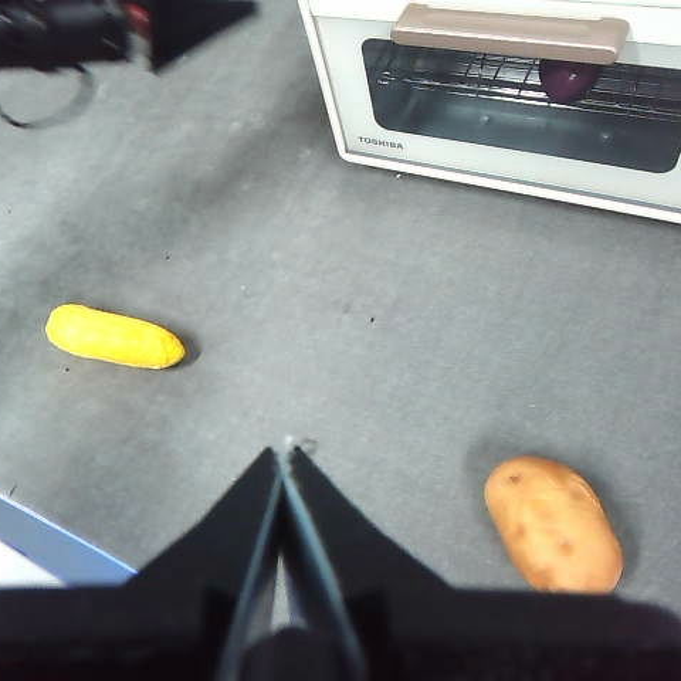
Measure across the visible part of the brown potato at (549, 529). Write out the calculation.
Real size ≈ 6.0 cm
Endpoints: (506, 550), (600, 506)
Size in the image = √((600 − 506)² + (550 − 506)²) = 104 px
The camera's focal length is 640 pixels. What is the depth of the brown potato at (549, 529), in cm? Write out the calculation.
Distance = focal length × real size ÷ size in the image = 640 × 6.0 ÷ 104 = 36.9 cm
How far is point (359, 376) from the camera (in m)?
0.503
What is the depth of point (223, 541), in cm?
9.0
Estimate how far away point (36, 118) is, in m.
0.762
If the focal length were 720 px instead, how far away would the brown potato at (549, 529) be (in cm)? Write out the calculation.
Distance = focal length × real size ÷ size in the image = 720 × 6.0 ÷ 104 = 41.5 cm
